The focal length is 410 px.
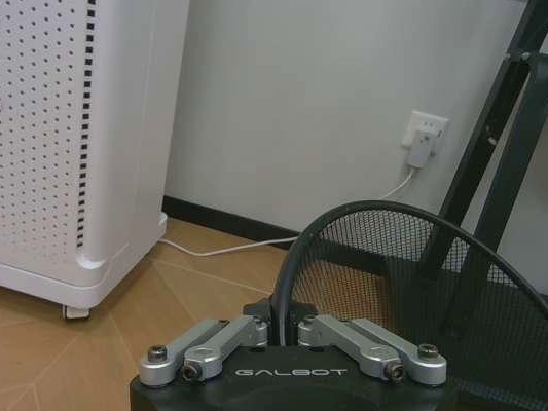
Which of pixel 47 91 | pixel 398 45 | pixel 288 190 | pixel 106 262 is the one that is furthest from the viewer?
pixel 288 190

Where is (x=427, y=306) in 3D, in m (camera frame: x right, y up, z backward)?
(0.315, -0.209, -0.840)

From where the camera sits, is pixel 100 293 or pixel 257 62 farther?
pixel 257 62

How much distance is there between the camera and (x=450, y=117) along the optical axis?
96.1 cm

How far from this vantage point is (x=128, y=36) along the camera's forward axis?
0.534 m

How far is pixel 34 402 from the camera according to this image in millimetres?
530

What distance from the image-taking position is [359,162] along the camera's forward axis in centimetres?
102.6

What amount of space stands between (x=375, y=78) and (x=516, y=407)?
0.706m

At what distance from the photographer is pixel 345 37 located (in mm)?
937

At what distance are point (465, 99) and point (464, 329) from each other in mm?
515

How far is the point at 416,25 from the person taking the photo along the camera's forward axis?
2.981 ft

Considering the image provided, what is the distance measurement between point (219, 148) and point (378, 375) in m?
0.947

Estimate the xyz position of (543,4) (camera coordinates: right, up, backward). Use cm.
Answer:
(47.4, 35.4, -74.2)

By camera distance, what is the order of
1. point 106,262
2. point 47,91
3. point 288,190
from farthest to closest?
point 288,190
point 106,262
point 47,91

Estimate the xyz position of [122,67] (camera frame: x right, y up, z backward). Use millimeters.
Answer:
(-204, 186, -541)

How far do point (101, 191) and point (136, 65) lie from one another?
18.9 centimetres

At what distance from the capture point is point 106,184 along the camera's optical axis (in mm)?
585

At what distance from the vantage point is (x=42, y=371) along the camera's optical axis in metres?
0.578

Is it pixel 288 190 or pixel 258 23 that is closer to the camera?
pixel 258 23

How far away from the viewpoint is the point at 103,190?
58.5 centimetres

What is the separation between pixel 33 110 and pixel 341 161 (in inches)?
27.64

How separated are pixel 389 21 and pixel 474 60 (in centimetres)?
20.7

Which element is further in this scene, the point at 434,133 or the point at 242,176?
the point at 242,176
